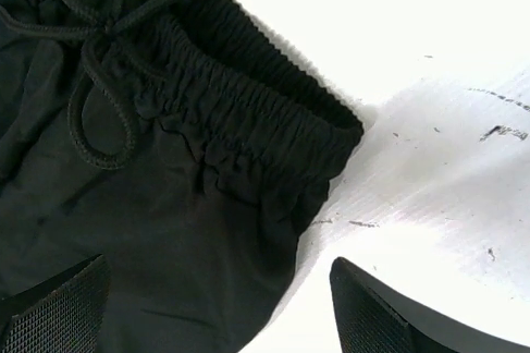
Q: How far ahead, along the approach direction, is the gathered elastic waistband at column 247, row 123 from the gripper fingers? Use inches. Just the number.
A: 2.0
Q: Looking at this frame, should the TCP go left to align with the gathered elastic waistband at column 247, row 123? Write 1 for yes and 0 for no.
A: 0
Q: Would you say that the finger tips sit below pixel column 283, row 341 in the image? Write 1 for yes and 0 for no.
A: 0
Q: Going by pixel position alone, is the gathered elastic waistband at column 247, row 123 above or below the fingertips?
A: above
